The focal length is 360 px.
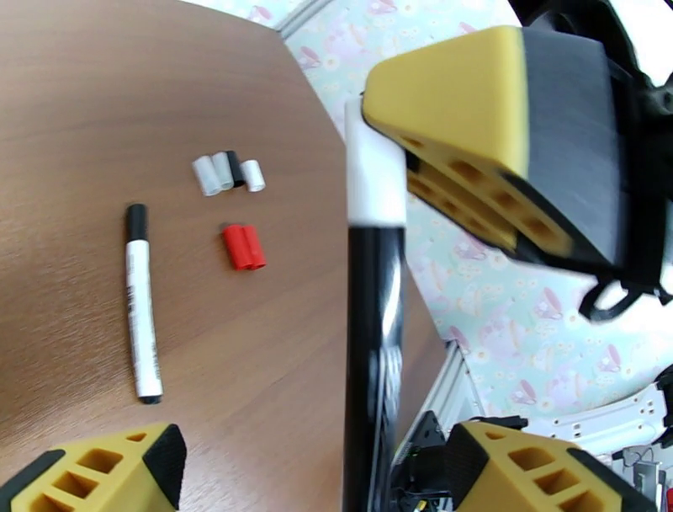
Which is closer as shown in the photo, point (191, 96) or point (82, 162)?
point (82, 162)

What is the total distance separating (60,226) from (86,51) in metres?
0.20

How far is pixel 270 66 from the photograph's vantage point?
50.1 cm

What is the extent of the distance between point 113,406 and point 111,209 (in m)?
0.14

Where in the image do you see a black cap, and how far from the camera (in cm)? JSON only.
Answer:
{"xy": [235, 168], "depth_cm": 33.5}

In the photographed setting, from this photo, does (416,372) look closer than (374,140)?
No

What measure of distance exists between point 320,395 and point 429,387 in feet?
0.79

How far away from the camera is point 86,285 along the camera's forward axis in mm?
198

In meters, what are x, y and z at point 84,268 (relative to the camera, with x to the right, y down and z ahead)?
(-0.160, 0.000, 0.200)

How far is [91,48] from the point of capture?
24.7cm

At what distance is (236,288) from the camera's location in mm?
299

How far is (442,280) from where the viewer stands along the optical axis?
0.63 m

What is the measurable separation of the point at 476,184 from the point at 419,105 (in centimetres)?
2.2

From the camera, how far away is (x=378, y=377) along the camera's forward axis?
0.264 feet

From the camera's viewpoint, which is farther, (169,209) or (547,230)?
(169,209)

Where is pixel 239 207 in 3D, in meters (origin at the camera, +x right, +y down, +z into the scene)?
(-0.078, -0.058, 0.337)

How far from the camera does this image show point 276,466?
9.98 inches

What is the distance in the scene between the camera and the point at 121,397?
18.9 centimetres
